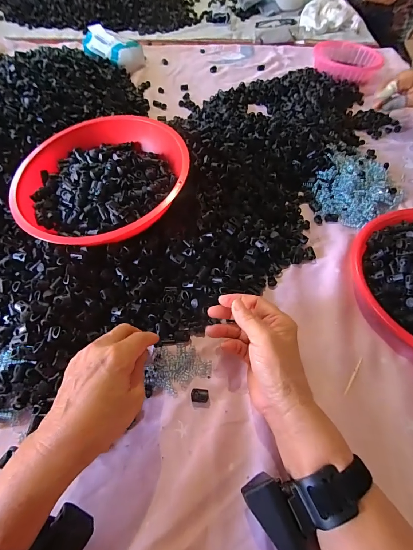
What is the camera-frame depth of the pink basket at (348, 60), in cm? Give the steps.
Edge pixels: (313, 47), (382, 66)
True size across the line of sight ≈ 18.8 cm
Size in the image = √((382 − 313)² + (66 − 47)²) = 72 px
Focal length ≈ 290 px
Depth = focal length × true size ÷ size in the image = 290 × 18.8 ÷ 72 = 75.7 cm
